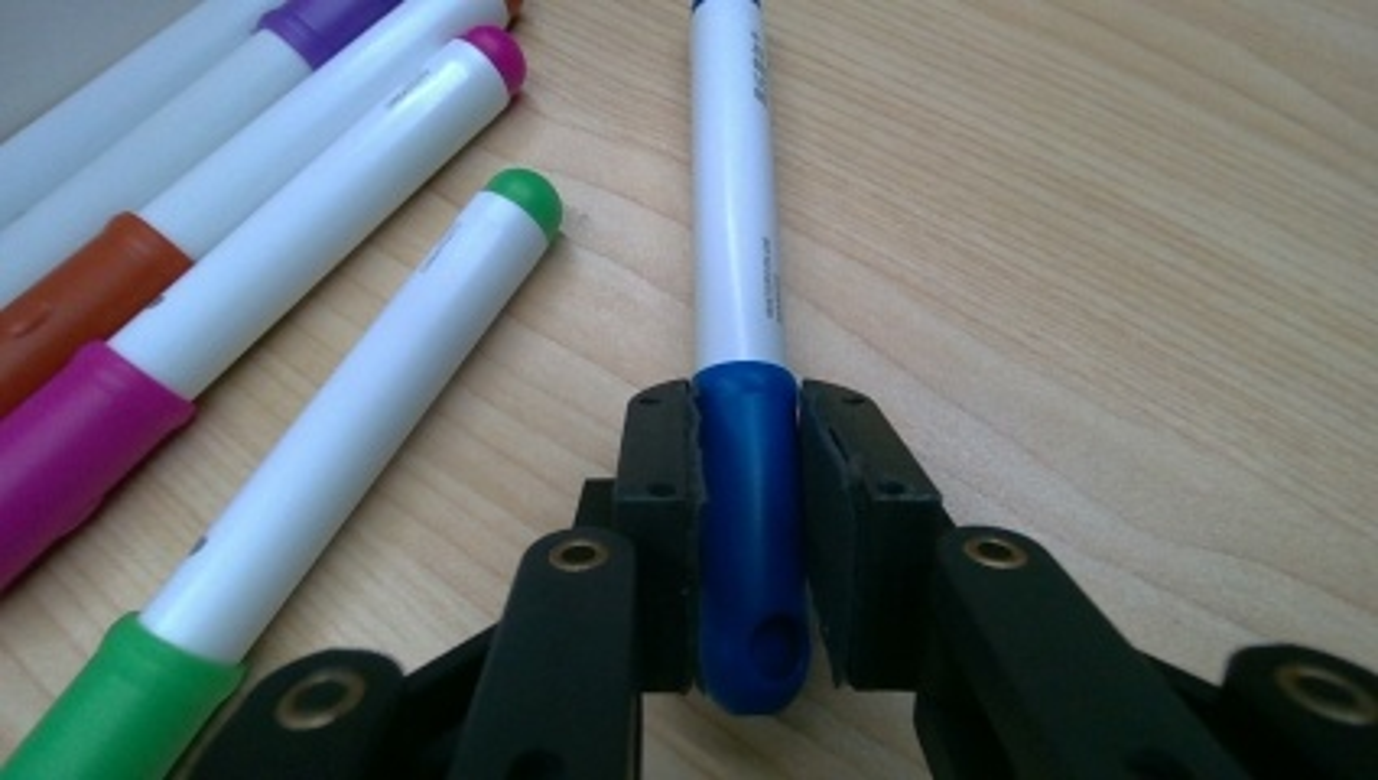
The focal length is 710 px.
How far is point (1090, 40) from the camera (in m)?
0.154
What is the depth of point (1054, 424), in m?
0.119
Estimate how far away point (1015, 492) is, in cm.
11.4
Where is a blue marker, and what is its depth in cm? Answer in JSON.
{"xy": [752, 609], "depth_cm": 8.0}
